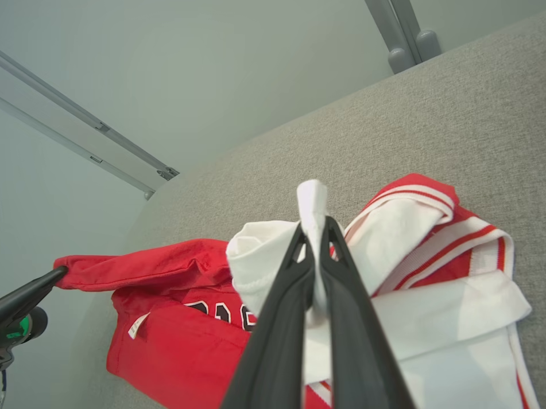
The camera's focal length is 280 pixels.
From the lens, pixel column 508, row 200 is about 15.1 centimetres away.
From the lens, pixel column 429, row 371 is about 12.9 centimetres away.
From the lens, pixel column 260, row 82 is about 69.9 centimetres away.
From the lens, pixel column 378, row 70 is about 58.7 centimetres away.
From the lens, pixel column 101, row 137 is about 104.3 centimetres away.
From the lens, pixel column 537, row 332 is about 11.7 centimetres away.
